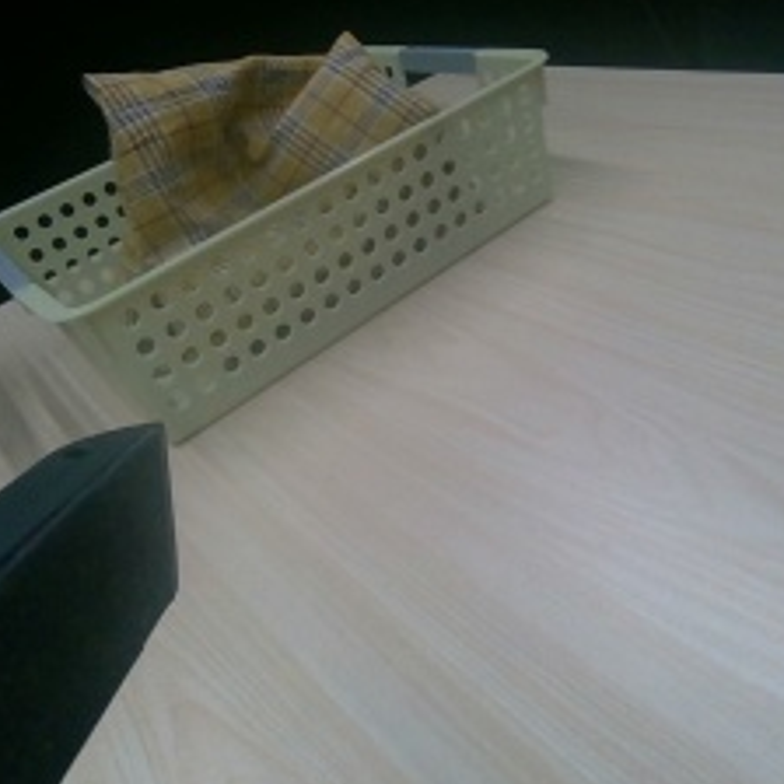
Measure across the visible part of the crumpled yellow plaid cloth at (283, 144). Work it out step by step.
True size ≈ 15.2 cm
Opposite edges: (116, 175), (429, 117)
Size in pixels = √((429 − 116)² + (175 − 117)²) = 318 px
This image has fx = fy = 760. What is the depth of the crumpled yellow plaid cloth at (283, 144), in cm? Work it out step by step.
Distance = focal length × true size / size in pixels = 760 × 15.2 / 318 = 36.3 cm
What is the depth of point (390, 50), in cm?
52.2
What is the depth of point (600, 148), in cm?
51.0
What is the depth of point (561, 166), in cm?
50.5
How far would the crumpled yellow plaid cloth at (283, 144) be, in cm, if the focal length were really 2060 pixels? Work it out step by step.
Distance = focal length × true size / size in pixels = 2060 × 15.2 / 318 = 98.5 cm
